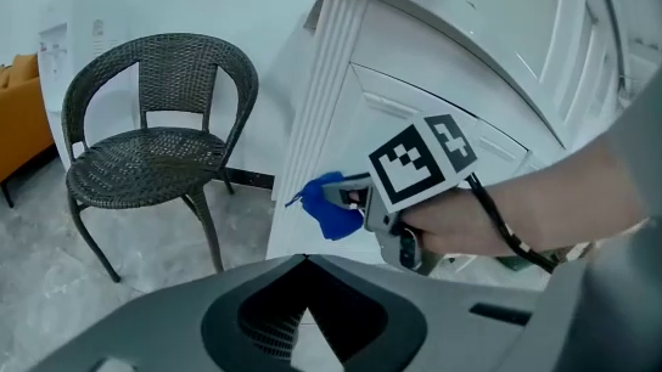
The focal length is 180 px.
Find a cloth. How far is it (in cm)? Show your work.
Position in the image: (325, 206)
Opposite edges: (308, 183), (354, 230)
Span in the image = √((354 − 308)² + (230 − 183)²) = 66 px
Physical span ≈ 10.7 cm
Depth = focal length × physical span / span in the image = 180 × 10.7 / 66 = 29.2 cm
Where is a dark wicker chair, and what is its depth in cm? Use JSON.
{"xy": [158, 145], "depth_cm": 42.7}
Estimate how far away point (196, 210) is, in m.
0.34
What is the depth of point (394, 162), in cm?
14.9
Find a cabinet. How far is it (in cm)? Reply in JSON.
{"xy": [432, 103], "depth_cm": 26.3}
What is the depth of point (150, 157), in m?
0.36
